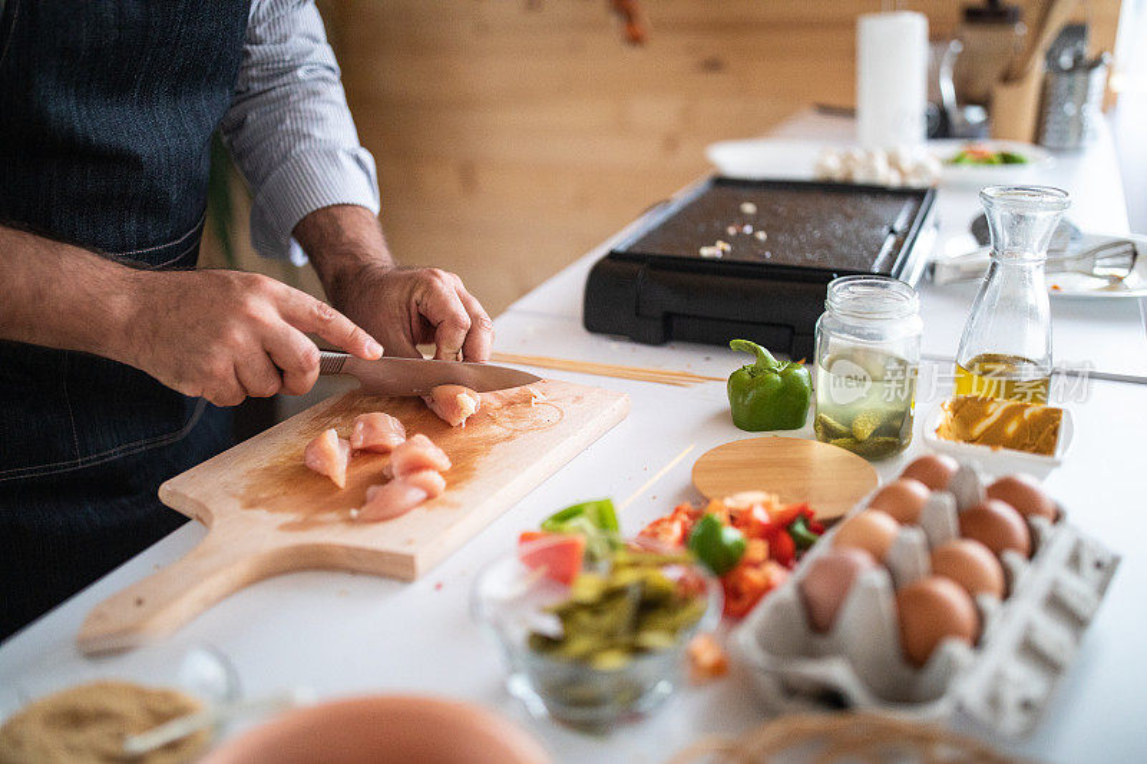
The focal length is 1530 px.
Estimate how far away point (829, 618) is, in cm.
86.0
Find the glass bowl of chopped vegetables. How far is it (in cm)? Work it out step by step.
Pixel: (595, 625)
Edge pixels: (483, 625), (716, 622)
Apparent size = √((716 − 483)² + (625 − 622)²) = 233 px
True size ≈ 13.0 cm
Depth = focal length × true size / apparent size = 1530 × 13.0 / 233 = 85.4 cm
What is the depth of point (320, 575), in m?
1.02
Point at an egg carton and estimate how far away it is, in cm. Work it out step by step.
Pixel: (955, 664)
Edge pixels: (746, 664), (1104, 592)
Apparent size = √((1104 − 746)² + (664 − 592)²) = 365 px
True size ≈ 20.2 cm
Depth = focal length × true size / apparent size = 1530 × 20.2 / 365 = 84.7 cm
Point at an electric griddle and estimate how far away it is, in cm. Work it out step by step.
Pixel: (754, 261)
Edge pixels: (585, 301), (932, 218)
Apparent size = √((932 − 585)² + (301 − 218)²) = 357 px
True size ≈ 33.2 cm
Depth = focal length × true size / apparent size = 1530 × 33.2 / 357 = 142.3 cm
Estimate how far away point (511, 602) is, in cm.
90.5
